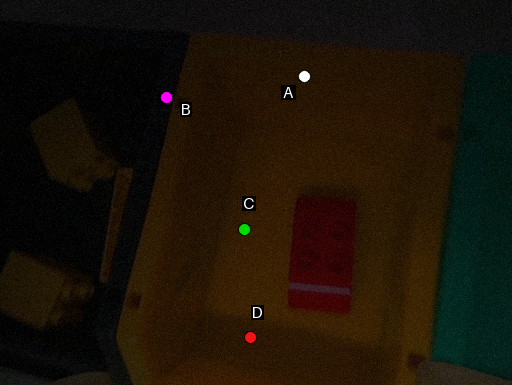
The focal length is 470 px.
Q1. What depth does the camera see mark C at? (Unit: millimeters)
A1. 266

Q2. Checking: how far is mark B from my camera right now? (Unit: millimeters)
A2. 211

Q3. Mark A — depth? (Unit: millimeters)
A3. 215

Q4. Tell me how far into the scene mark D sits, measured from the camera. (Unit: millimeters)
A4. 251

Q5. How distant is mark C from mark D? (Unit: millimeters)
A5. 60

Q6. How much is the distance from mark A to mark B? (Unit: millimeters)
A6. 64

